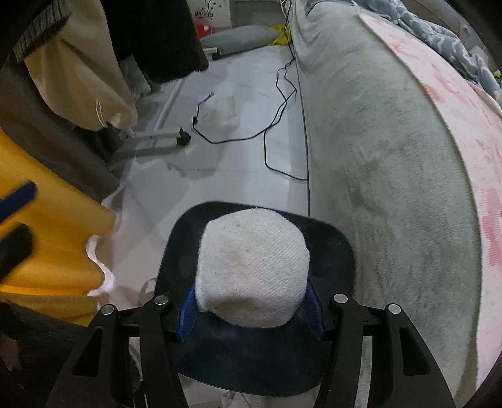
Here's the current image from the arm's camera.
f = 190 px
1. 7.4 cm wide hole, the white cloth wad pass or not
yes
